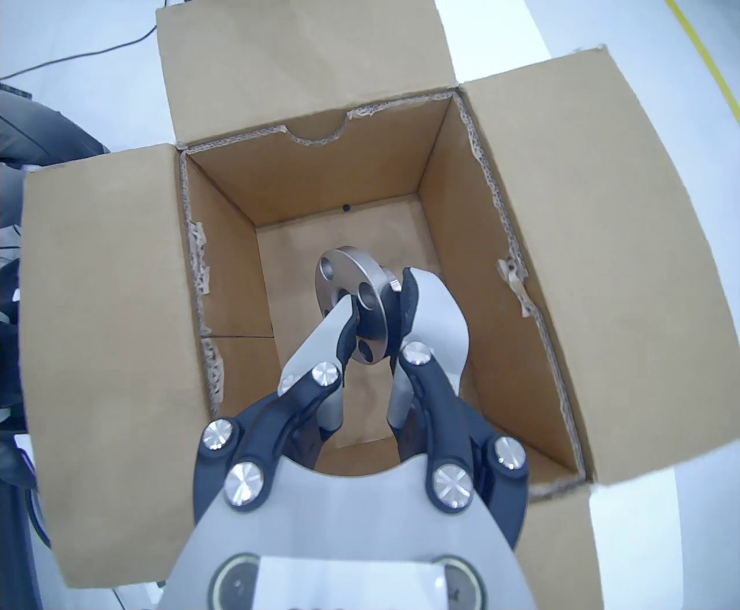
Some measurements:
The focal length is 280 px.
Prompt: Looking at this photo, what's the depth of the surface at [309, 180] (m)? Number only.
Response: 0.285

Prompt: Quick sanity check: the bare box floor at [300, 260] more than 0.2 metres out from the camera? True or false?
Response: true

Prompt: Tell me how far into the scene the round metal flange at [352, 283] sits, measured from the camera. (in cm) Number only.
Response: 12.9

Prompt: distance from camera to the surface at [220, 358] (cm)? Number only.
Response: 19.1

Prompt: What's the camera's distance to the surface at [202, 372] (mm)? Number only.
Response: 180

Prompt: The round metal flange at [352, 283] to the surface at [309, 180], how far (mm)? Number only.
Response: 202

